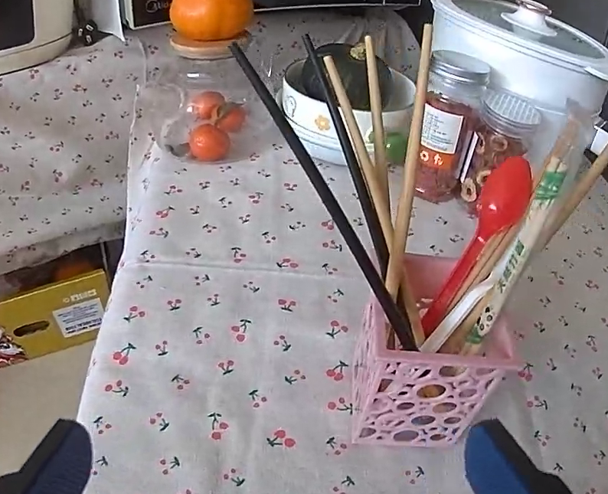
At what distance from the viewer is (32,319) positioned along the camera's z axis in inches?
23.07

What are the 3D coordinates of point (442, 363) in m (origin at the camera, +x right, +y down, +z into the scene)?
(0.066, 0.053, 0.209)

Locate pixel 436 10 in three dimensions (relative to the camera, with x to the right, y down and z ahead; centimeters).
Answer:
(14.7, -26.3, 45.9)

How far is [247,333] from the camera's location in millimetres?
331

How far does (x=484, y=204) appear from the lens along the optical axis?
0.249 metres

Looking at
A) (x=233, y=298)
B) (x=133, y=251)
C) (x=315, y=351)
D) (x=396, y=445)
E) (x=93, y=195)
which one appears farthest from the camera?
(x=93, y=195)

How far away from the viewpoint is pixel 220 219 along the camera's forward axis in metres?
0.419

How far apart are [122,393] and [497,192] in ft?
0.864

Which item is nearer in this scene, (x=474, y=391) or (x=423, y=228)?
(x=474, y=391)

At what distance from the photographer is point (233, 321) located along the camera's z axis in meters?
0.338

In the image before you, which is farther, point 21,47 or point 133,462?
point 21,47

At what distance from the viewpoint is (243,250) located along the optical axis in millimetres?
393

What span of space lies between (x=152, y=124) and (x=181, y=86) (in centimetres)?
6.4

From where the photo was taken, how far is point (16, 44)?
0.451 m

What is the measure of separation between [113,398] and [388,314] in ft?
0.615

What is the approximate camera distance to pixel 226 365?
31.1cm

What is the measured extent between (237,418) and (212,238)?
0.556 feet

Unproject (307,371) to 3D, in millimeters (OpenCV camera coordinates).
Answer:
(3, 85, 314)

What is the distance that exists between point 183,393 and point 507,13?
1.702ft

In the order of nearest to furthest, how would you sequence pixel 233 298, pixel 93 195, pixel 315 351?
pixel 315 351
pixel 233 298
pixel 93 195

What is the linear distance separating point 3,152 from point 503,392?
59.5cm

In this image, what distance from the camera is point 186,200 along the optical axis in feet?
1.428
